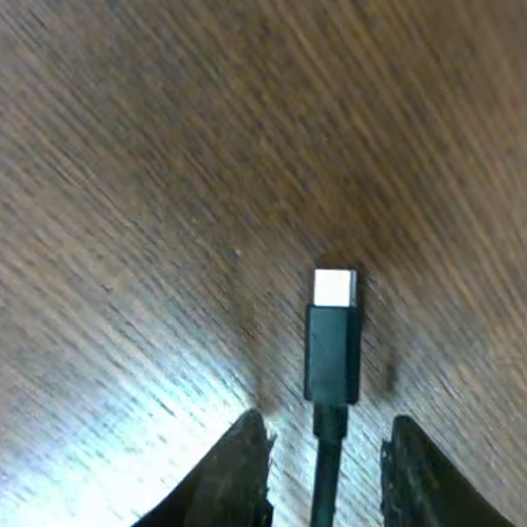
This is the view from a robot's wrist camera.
Give the two-axis move, ignoring depth, that centers the gripper on the charger at pixel x=333, y=330. Reply in plain English.
Needs 0.1 centimeters to the right and 2.2 centimeters up to point at the charger at pixel x=333, y=330.
